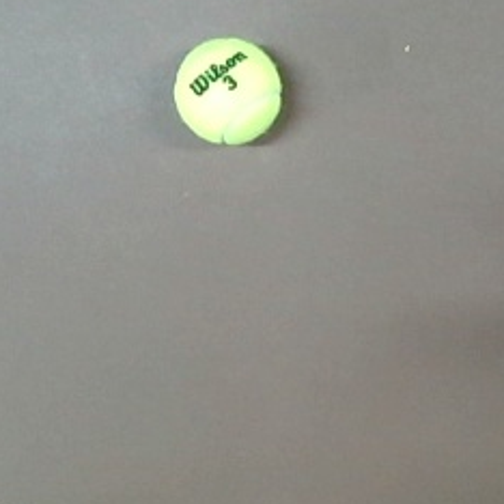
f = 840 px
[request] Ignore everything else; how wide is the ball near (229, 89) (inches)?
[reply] roughly 2.6 inches
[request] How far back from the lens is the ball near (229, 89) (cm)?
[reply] Depth: 51.5 centimetres.
